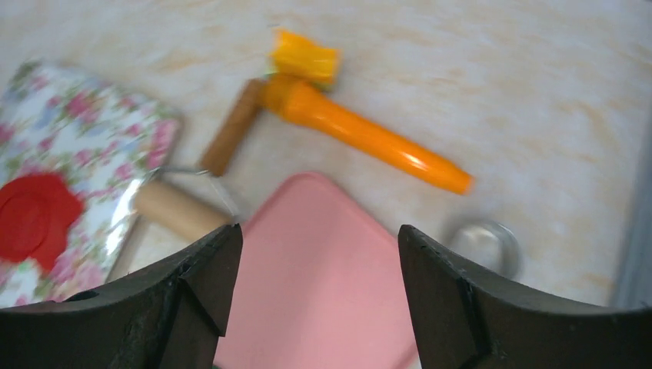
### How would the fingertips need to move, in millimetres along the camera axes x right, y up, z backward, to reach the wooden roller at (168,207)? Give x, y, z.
(-155, 0, -186)

